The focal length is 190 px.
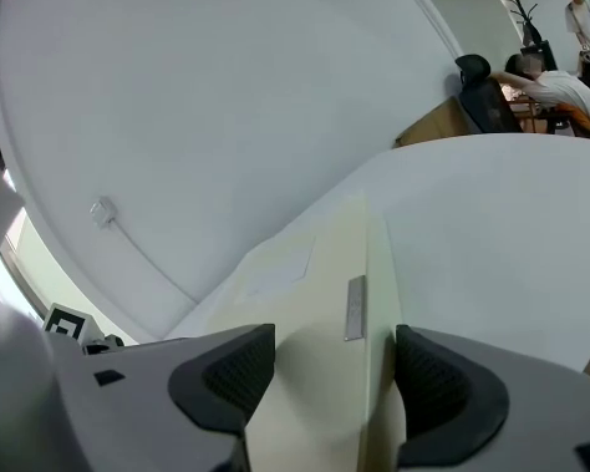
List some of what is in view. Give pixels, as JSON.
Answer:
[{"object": "folder", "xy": [314, 412]}]

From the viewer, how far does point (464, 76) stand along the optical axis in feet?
1.77

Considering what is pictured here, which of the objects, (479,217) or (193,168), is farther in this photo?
(193,168)

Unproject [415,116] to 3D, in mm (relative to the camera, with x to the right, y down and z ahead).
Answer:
(537, -569, 666)

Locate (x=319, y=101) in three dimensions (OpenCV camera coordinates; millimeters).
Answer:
(71, -493, 595)

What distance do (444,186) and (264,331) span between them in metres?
0.26

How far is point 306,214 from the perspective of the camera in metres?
0.54

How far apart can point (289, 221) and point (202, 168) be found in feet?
1.14

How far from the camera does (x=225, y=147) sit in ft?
1.93

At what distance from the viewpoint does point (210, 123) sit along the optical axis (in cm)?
55.9

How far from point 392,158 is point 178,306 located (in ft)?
2.93

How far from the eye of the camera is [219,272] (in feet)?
2.25

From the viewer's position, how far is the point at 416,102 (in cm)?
64.9

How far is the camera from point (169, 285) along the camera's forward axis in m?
0.67

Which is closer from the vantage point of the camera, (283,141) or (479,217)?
(479,217)

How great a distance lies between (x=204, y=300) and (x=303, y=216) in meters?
0.45

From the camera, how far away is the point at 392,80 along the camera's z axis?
60.8cm

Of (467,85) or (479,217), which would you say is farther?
(467,85)
